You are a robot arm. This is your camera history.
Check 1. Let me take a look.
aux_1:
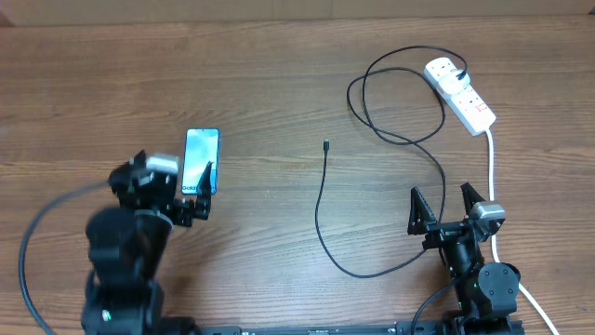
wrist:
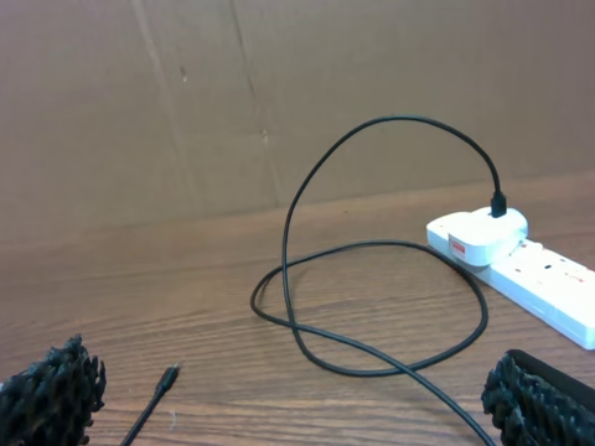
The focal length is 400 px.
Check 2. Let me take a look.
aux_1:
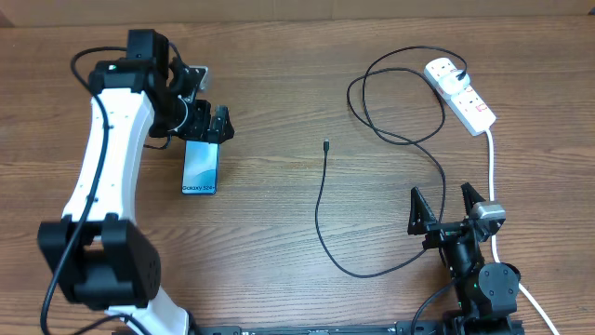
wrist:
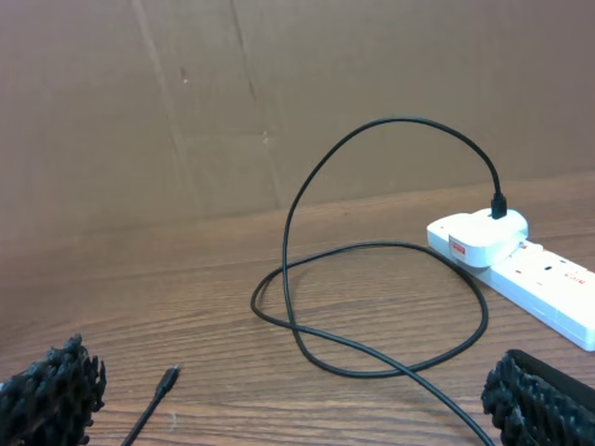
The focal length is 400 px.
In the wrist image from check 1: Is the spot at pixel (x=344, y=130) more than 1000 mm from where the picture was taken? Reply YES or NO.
NO

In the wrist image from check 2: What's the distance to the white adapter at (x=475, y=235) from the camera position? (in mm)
370

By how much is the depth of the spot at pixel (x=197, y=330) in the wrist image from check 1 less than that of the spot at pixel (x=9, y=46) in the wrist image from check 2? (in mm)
208

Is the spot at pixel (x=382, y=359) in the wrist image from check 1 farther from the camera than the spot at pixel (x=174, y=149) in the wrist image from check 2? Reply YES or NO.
NO

